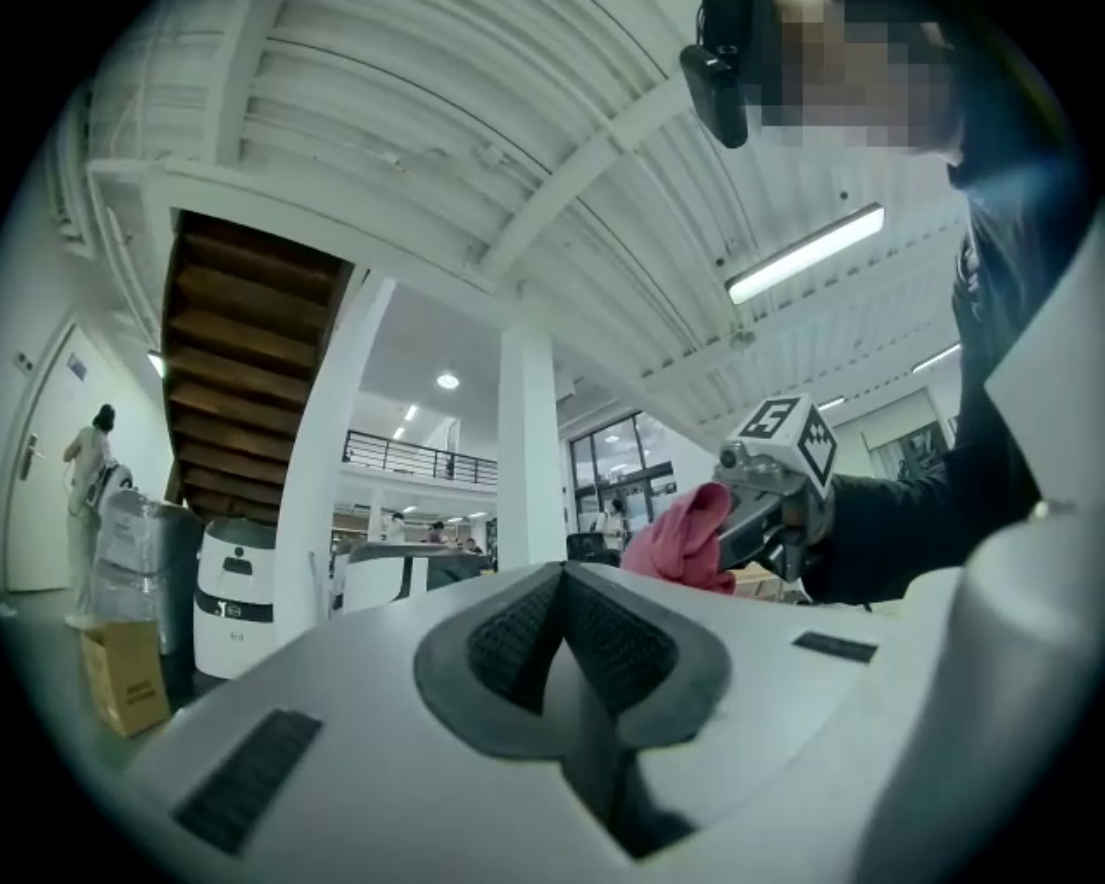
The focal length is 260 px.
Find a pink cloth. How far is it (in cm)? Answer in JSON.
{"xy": [677, 548], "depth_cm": 16.6}
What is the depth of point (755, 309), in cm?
183.5
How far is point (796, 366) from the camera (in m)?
2.59
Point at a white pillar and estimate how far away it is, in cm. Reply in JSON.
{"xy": [530, 524], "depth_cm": 105.3}
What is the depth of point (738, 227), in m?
1.21
